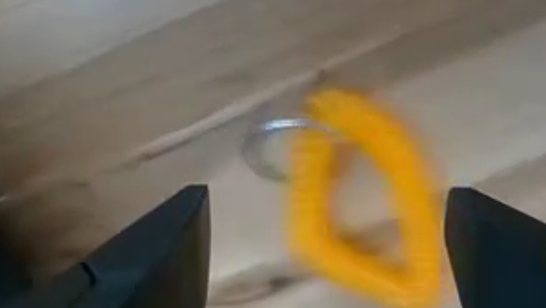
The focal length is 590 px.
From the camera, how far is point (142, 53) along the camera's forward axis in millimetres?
144

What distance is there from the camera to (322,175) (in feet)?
0.496

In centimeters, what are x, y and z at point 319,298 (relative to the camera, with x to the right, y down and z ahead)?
(1.3, 4.1, 17.1)

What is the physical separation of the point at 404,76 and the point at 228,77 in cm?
4.3

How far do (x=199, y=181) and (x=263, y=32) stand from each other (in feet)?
0.145

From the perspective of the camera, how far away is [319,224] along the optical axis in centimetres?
15.6

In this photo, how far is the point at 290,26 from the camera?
13.8 cm

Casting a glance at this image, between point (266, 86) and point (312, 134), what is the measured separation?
1.6 centimetres

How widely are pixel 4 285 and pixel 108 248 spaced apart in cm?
9.5

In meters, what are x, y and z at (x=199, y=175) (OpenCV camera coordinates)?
(-0.020, 0.006, 0.157)

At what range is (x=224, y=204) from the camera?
160 mm

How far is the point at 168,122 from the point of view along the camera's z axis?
151 millimetres

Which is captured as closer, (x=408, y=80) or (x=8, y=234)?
(x=408, y=80)

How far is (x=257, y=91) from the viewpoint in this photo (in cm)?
14.6

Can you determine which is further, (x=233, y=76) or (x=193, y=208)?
(x=233, y=76)

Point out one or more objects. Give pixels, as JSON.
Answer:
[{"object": "small metal ring", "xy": [270, 146]}]

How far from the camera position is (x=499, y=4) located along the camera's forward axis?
13.2 cm
